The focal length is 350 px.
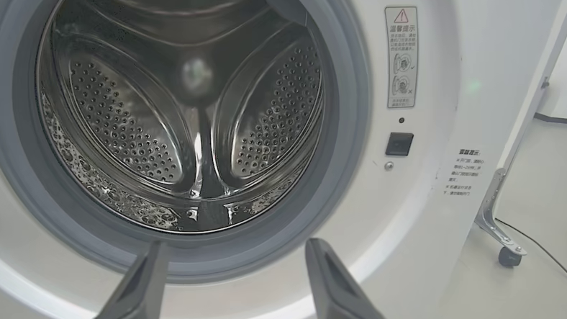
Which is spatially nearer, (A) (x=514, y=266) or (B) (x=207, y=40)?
(B) (x=207, y=40)

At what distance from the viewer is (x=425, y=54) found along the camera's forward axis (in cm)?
29.9

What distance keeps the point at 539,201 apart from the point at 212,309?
1.452 m

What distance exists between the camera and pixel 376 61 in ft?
0.977

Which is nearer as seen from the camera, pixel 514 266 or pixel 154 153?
pixel 154 153

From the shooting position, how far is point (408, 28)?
0.955ft

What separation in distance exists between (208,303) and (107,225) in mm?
139

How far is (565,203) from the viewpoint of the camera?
1.418 meters

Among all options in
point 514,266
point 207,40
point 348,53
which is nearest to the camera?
point 348,53

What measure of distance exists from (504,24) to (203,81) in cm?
43.0

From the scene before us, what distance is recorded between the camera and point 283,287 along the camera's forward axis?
0.371m

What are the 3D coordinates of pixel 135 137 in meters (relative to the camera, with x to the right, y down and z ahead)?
(-0.271, -0.042, 0.628)

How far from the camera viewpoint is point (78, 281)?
0.320 metres

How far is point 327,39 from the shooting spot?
0.921 feet

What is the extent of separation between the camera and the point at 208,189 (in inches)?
27.15

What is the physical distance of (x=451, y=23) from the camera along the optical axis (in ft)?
0.941

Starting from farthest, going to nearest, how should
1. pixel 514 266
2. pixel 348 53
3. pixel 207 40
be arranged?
pixel 514 266
pixel 207 40
pixel 348 53

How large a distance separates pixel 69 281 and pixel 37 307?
4.1cm

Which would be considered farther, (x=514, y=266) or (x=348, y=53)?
(x=514, y=266)

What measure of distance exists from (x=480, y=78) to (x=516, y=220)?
1153 millimetres

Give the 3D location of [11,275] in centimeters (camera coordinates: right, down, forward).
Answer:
(-26.3, 11.0, 29.1)

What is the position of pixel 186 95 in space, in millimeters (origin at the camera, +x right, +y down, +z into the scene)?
(-166, -110, 610)

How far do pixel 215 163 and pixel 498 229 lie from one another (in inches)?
35.31
